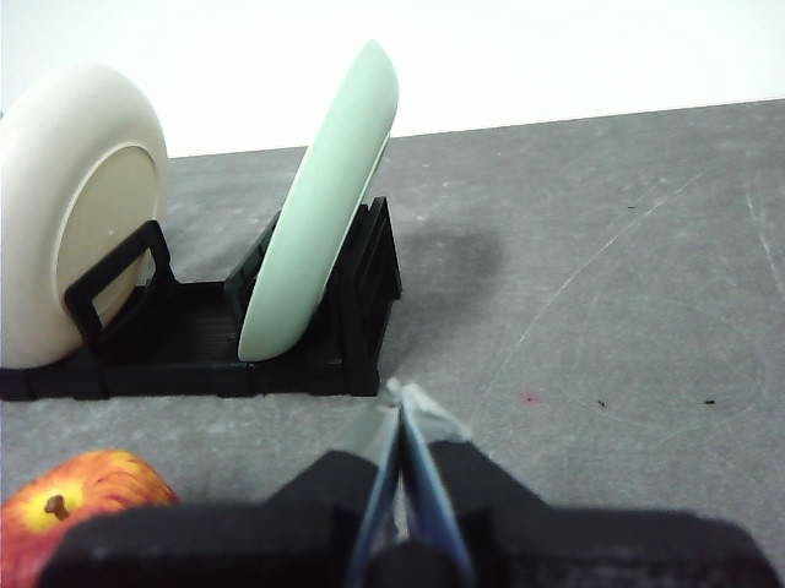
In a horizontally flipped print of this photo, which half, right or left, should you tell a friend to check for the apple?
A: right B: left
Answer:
A
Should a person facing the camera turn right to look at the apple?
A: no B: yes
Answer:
B
